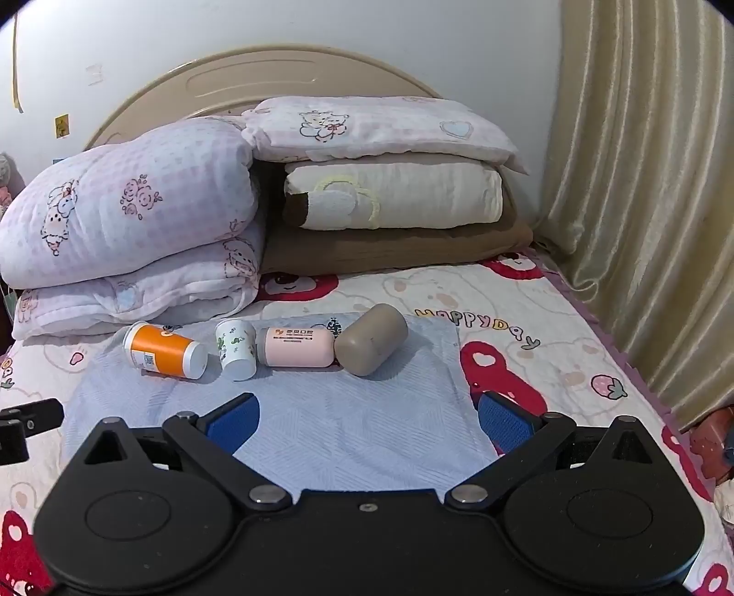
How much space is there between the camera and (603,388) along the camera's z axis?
20.47 inches

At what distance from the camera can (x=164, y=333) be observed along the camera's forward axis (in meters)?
0.50

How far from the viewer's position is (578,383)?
1.765 feet

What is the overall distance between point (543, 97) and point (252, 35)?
1067 mm

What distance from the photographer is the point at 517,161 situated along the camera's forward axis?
27.66 inches

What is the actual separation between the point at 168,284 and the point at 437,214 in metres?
0.58

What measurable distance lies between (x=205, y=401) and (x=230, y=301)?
22.4 cm

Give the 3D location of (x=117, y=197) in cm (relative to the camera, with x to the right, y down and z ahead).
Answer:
(-43.9, -21.3, 45.5)

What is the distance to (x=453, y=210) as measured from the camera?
716 millimetres

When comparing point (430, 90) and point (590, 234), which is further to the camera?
point (590, 234)

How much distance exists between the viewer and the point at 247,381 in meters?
0.52

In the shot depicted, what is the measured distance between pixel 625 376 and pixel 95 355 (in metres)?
1.08

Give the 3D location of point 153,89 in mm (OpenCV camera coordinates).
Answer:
(-667, -717, 728)

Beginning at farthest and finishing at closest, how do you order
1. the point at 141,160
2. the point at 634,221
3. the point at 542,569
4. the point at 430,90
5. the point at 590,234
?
the point at 590,234, the point at 430,90, the point at 634,221, the point at 141,160, the point at 542,569

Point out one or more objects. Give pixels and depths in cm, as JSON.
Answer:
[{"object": "bedsheet", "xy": [527, 321], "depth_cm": 67.2}]

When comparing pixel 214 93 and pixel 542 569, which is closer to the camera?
pixel 542 569

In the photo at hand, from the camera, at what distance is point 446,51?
86.1cm

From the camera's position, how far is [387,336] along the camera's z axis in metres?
0.52
